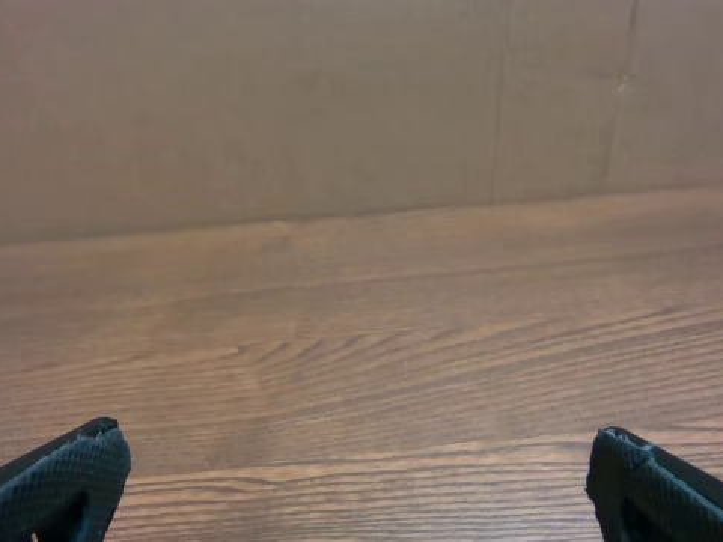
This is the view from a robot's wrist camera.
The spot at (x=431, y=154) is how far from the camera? 0.59 meters
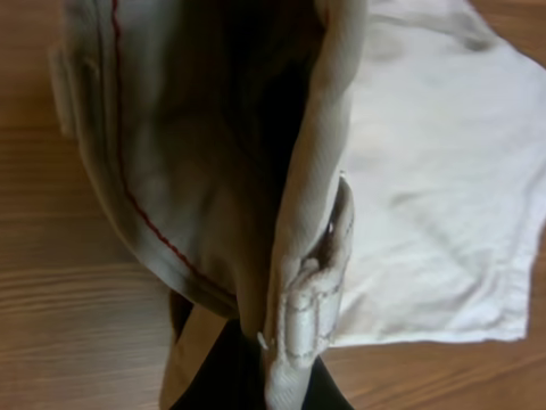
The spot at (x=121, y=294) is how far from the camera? 0.30 meters
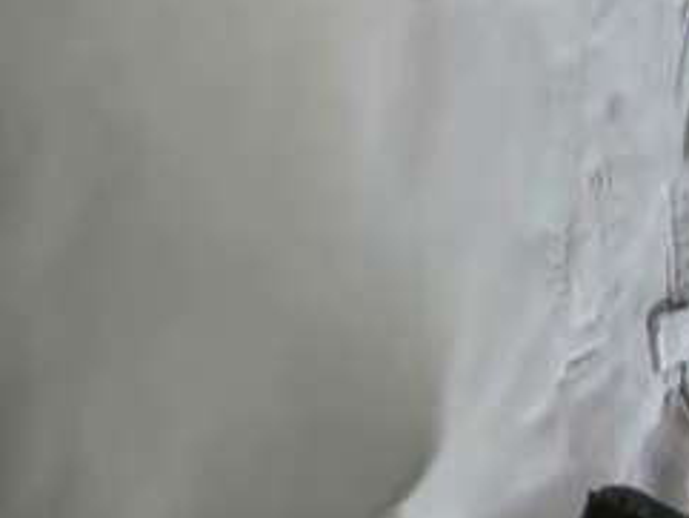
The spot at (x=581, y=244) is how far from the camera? 0.26 meters
